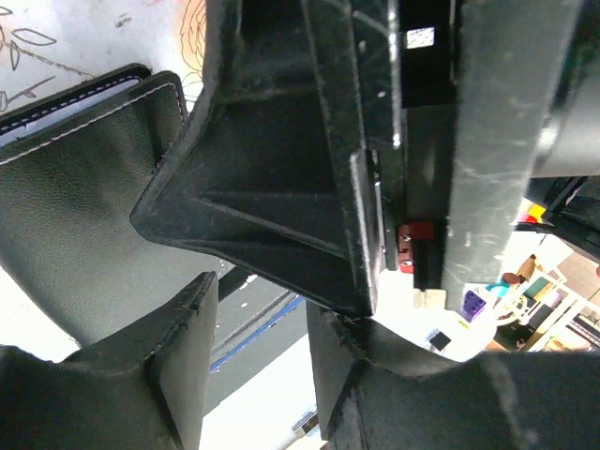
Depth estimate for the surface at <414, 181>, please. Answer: 80mm
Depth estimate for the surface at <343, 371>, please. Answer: 75mm
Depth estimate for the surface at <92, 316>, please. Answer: 159mm
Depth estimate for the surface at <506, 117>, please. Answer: 53mm
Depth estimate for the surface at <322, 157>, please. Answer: 85mm
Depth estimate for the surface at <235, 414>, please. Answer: 363mm
